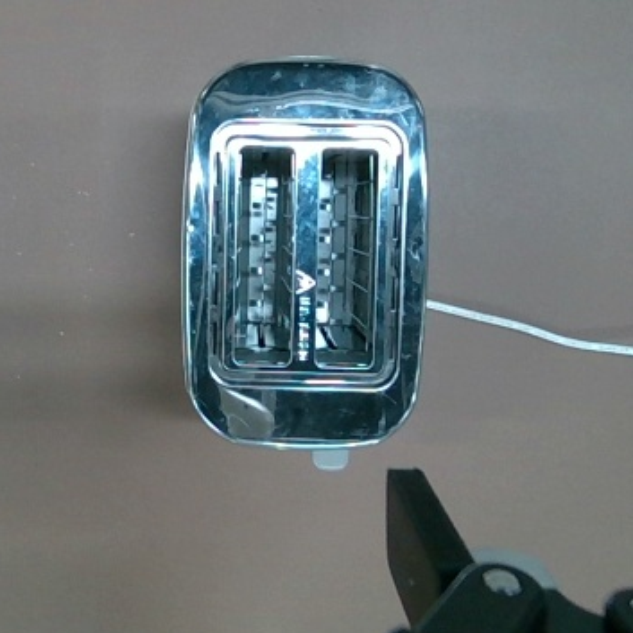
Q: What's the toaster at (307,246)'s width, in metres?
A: Probably around 0.155m.
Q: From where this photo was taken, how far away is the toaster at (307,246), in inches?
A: Around 17.3in.
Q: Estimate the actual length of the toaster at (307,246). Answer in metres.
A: It comes to about 0.246m.
